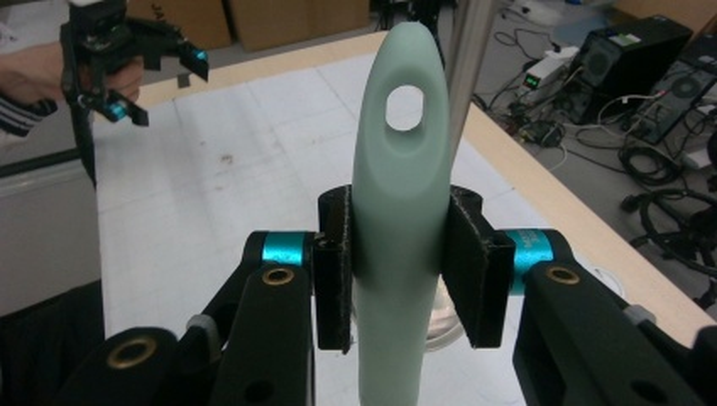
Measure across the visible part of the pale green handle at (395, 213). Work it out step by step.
Actual span ≈ 2.2 cm
Edges: (354, 213), (445, 213)
Apparent span = 445 - 354 = 91 px
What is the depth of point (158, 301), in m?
0.38
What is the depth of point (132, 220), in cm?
44.8
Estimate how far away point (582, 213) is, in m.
0.45
